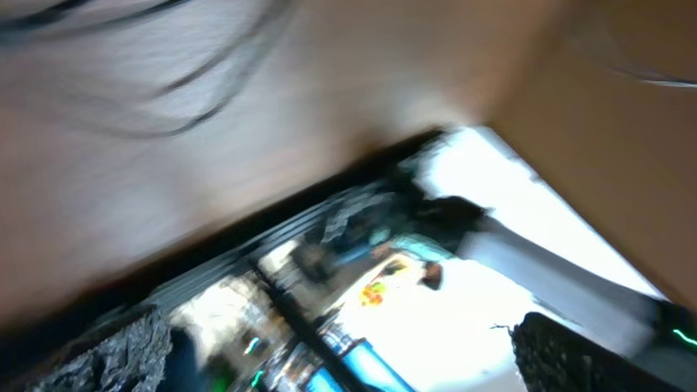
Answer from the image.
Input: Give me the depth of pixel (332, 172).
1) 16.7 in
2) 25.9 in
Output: 1)
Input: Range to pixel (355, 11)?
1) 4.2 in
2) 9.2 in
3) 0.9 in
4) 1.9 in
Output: 2)
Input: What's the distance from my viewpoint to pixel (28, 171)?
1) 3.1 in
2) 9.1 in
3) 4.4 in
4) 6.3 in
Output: 4)
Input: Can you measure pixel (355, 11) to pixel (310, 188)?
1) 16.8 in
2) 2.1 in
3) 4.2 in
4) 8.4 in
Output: 4)
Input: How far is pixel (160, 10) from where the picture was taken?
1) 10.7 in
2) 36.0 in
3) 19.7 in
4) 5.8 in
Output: 4)
